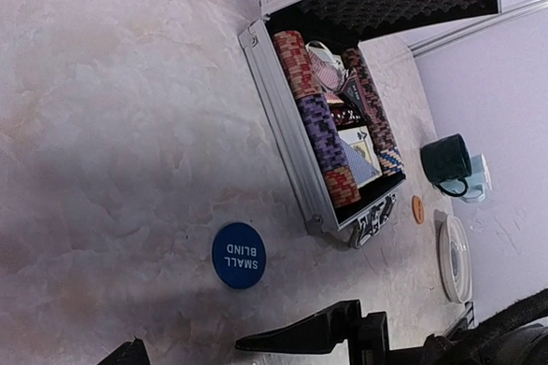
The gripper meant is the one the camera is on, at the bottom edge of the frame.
For the next grasp on the case located at (339, 10), shift left or shift right? Answer in a sentence.

The answer is right.

As seen by the hand camera, should the hand move up or down to line up on the case located at (339, 10)? Answer in a sentence.

I'd say up.

If the hand keeps moving straight where it points, how far until the fingertips are level with the case located at (339, 10)? Answer in a sentence.

That'd be 12.5 in.

